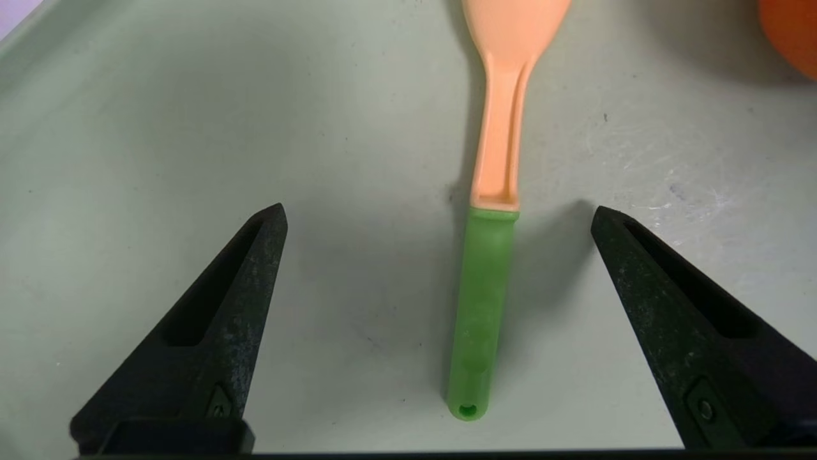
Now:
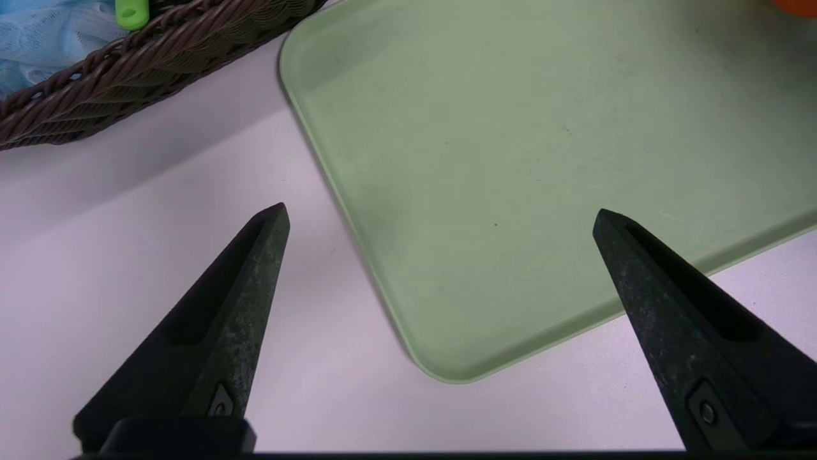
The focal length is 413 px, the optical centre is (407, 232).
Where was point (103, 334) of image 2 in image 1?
out of view
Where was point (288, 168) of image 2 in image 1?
out of view
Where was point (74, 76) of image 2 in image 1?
out of view
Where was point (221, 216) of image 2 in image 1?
out of view
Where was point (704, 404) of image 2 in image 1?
on the gripper
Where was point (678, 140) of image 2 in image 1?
[580, 340]
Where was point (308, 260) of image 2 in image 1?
out of view
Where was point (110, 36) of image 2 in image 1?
out of view
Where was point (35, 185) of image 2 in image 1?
out of view
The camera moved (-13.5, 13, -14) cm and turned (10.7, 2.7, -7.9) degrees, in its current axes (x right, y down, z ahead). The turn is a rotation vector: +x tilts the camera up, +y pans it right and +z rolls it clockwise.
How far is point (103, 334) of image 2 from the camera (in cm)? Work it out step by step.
Match in image 1: out of view, so can't triangulate
Depth ≈ 29.9 cm
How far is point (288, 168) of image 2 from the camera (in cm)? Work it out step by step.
Match in image 1: out of view, so can't triangulate
Depth ≈ 29.1 cm
